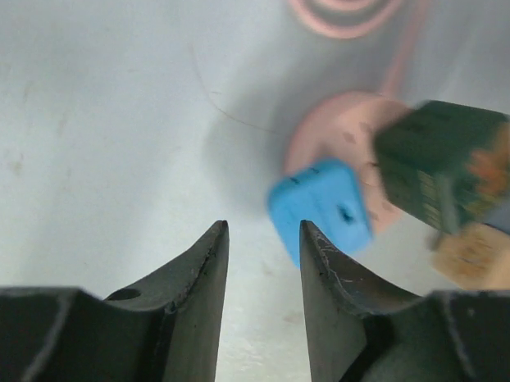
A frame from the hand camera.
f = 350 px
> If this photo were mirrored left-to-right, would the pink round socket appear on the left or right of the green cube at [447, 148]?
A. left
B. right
B. right
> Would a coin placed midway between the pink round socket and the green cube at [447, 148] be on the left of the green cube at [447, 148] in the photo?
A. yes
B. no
A. yes
